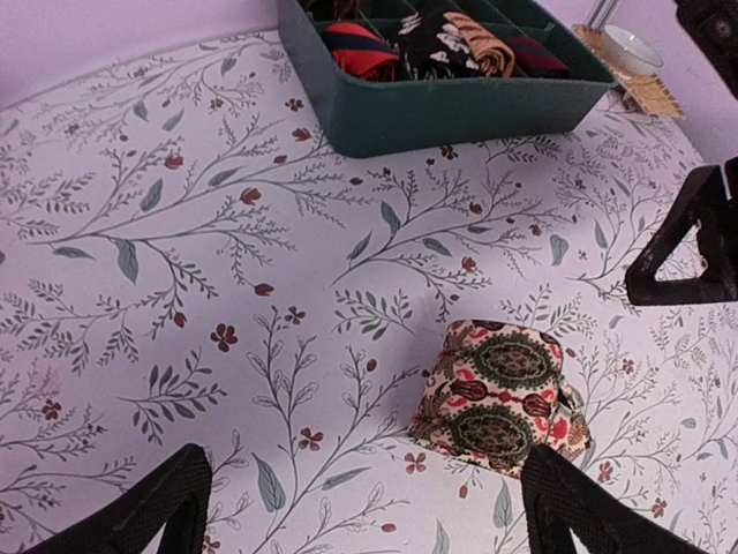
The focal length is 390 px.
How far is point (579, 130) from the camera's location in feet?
1.278

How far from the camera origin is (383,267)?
0.870 feet

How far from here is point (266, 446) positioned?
201mm

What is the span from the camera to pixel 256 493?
188 mm

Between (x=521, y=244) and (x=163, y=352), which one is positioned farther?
(x=521, y=244)

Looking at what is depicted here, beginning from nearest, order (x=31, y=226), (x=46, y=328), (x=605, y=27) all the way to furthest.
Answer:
(x=46, y=328), (x=31, y=226), (x=605, y=27)

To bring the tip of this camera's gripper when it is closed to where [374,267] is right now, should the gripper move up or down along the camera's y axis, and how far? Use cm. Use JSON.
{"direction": "up", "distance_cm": 5.5}

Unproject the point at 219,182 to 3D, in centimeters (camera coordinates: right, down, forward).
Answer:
(-10.9, -6.6, 27.4)

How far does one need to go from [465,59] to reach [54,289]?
336 mm

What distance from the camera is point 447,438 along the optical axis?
0.174m

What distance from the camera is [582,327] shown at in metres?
0.271

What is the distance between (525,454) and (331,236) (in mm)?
183

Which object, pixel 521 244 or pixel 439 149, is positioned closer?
pixel 521 244

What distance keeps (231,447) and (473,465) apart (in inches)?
5.64

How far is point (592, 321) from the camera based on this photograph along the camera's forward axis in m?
0.276

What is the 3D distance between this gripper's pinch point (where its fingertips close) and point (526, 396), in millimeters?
108

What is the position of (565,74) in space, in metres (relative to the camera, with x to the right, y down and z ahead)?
(0.182, -0.179, 0.296)

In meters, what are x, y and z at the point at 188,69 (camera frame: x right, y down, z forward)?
(-0.176, -0.200, 0.329)

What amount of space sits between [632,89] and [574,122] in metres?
0.186

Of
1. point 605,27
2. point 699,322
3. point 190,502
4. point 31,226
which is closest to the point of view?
point 190,502

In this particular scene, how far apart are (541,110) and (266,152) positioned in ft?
0.808

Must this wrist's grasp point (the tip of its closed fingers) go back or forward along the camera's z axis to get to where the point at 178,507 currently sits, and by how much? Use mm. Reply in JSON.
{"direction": "back", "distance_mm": 20}

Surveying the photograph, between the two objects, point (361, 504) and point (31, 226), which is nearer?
point (361, 504)

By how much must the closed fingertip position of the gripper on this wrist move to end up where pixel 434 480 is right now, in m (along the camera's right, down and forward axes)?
(0.040, 0.071, 0.113)

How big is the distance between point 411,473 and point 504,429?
7.1 cm

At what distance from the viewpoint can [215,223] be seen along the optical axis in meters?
0.259

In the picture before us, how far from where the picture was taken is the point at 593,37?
19.30 inches
